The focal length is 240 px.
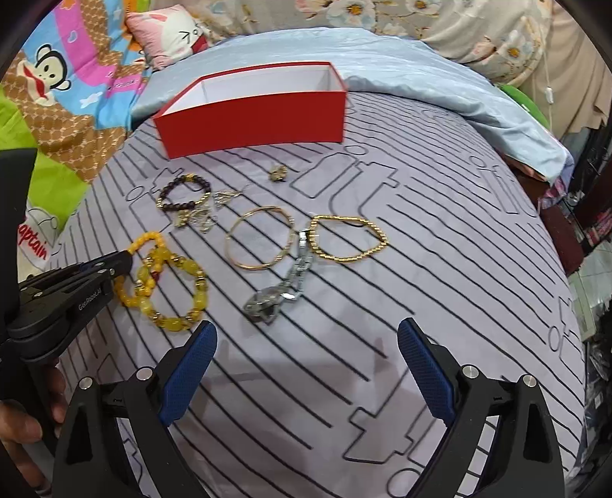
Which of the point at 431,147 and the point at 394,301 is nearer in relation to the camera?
the point at 394,301

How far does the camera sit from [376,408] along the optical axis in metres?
0.116

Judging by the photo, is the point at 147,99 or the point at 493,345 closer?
the point at 493,345

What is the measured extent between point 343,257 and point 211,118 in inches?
8.22

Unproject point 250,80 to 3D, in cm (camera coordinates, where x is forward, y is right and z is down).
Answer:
(33.1, -9.5, -29.1)

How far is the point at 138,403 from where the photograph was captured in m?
0.048

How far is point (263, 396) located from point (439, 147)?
1.095ft

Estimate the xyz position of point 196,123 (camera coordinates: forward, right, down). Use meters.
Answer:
(0.227, -0.125, -0.145)

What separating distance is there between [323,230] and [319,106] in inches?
5.51

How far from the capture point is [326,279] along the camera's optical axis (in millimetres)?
168

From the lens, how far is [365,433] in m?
0.107

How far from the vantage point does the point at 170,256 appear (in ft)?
0.585

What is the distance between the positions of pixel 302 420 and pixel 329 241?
0.129 metres

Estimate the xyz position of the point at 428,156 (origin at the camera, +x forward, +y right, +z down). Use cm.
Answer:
(24.9, 14.8, -11.4)

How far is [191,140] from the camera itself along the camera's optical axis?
0.808ft

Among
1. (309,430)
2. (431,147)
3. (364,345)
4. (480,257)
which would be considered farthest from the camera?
(431,147)

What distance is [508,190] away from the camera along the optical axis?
22.0 centimetres

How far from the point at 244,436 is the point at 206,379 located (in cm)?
4.4

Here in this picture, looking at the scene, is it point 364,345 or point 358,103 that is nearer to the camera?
point 364,345

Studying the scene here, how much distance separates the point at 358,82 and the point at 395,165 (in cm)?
23.9

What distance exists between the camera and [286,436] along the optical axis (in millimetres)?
108

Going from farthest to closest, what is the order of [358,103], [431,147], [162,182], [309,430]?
[358,103] → [431,147] → [162,182] → [309,430]

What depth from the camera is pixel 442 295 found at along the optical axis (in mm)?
155
